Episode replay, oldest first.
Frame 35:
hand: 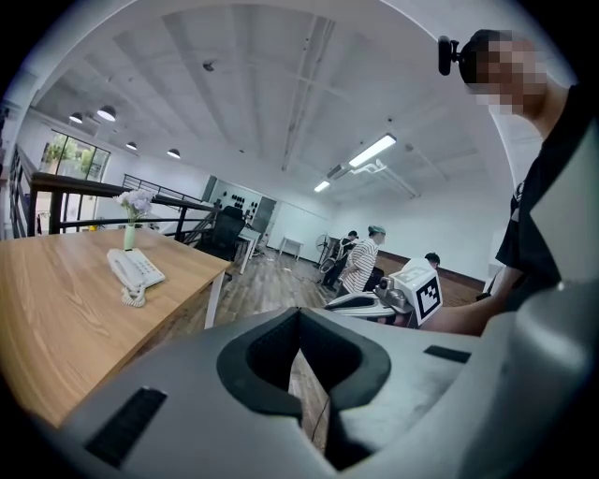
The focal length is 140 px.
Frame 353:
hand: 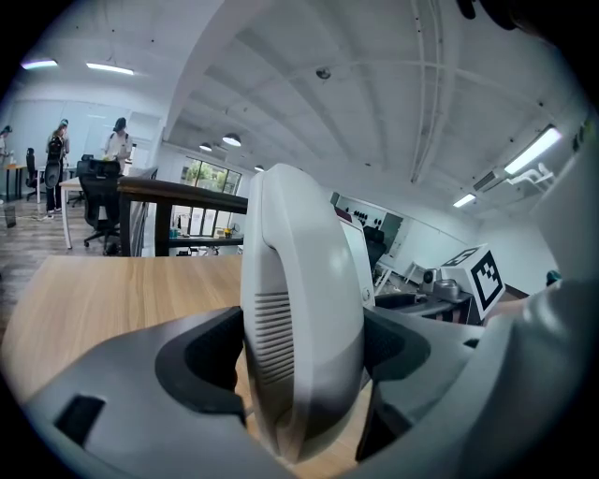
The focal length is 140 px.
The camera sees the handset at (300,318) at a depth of 0.2 ft.
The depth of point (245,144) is 16.3 ft.
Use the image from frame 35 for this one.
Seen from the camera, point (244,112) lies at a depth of 9.2 ft.
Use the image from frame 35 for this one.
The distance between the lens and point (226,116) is 9.9 ft.
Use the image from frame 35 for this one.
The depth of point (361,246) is 5.3 ft.
